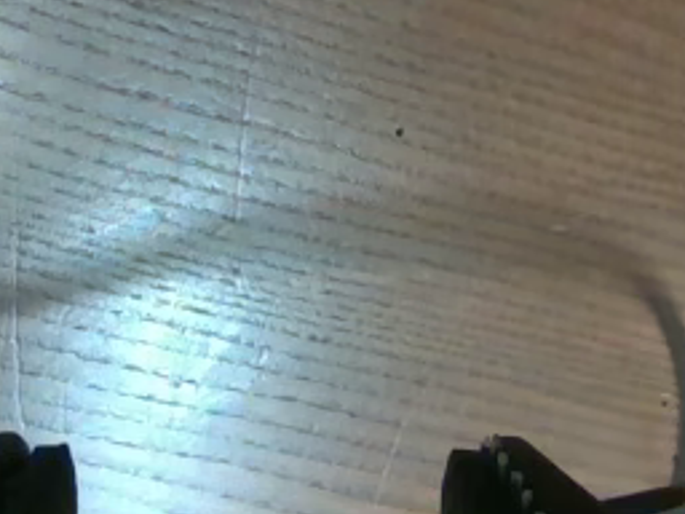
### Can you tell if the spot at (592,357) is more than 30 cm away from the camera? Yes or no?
No

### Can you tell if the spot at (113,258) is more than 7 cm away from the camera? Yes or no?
Yes

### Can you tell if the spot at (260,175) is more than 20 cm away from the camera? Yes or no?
No

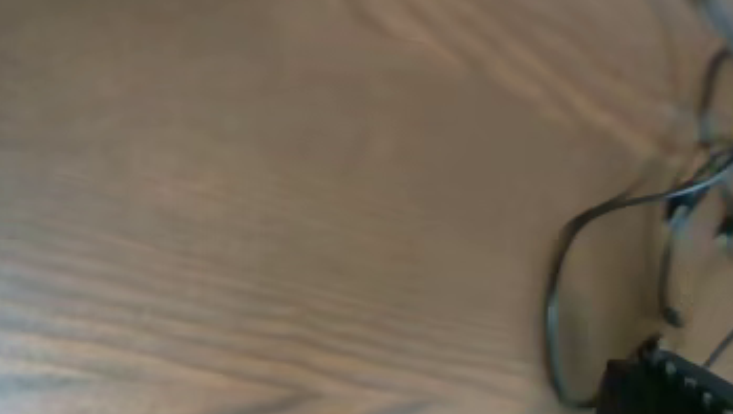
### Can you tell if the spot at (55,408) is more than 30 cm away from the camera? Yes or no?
No

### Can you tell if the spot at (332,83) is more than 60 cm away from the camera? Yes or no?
No

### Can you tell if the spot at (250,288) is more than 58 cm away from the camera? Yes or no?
No

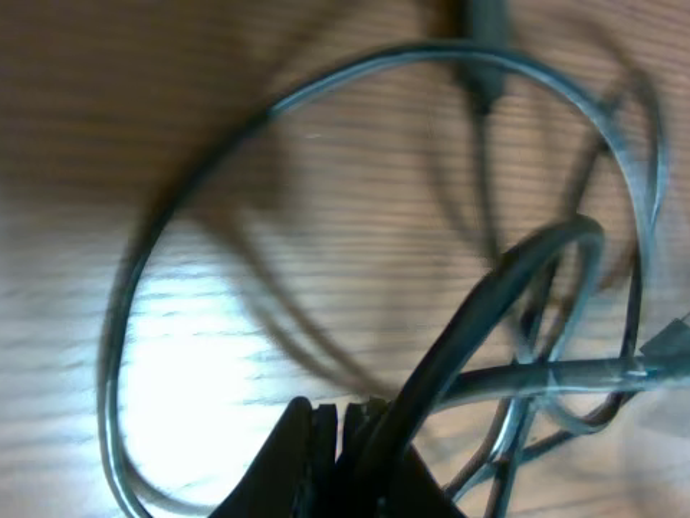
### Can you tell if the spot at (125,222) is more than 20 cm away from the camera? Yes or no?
No

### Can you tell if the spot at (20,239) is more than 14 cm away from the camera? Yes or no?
No

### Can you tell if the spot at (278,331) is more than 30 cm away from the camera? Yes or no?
No

